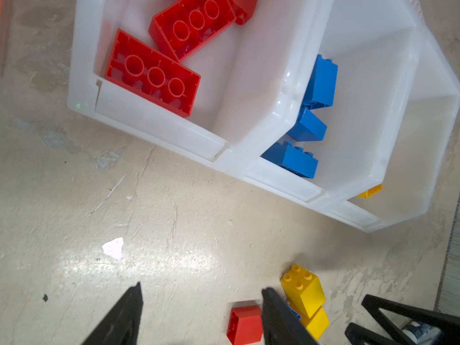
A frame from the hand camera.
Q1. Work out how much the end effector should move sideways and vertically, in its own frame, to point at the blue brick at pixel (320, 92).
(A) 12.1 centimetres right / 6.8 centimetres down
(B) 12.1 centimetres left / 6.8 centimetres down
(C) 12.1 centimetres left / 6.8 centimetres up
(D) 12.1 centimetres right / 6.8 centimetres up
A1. (D)

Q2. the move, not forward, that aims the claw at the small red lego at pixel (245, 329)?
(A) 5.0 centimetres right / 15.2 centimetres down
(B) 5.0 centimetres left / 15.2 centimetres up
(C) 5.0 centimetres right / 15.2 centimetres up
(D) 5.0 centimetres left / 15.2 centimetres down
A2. (A)

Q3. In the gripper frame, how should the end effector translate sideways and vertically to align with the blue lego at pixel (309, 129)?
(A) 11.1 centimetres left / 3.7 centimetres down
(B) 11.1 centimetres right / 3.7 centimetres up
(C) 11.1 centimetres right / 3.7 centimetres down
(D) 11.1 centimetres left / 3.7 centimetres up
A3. (B)

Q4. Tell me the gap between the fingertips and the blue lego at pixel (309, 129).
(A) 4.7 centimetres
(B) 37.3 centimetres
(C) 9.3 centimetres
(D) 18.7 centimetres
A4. (D)

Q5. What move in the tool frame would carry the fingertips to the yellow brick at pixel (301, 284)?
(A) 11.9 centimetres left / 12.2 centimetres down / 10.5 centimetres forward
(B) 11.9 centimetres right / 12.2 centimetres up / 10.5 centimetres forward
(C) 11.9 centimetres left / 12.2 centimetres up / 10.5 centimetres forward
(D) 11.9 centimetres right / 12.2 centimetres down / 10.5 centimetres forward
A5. (D)

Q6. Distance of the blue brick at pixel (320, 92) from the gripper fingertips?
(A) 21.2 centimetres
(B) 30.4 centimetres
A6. (A)

